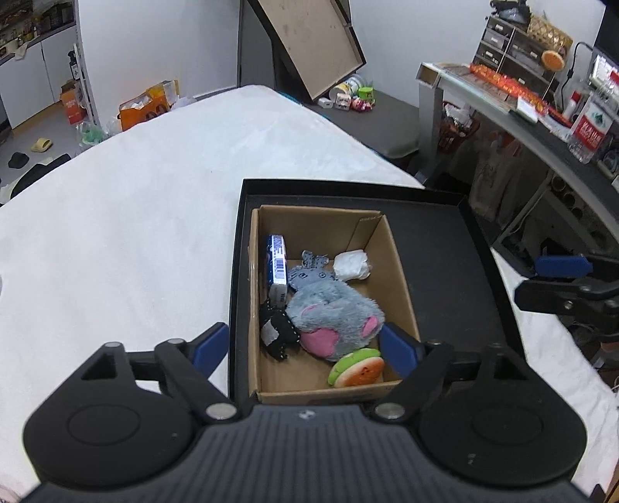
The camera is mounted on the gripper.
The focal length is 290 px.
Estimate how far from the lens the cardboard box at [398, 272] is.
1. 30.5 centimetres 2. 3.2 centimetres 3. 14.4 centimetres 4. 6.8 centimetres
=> 1
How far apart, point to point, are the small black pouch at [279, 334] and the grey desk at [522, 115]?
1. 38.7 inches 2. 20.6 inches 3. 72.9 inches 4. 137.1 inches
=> 2
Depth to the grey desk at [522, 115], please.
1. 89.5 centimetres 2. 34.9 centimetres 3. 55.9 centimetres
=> 2
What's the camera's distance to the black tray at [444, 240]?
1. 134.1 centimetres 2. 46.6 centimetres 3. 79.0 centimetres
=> 2
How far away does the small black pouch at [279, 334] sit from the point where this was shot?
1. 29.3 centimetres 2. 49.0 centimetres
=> 1
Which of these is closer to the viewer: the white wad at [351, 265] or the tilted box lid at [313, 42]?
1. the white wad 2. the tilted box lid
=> 1
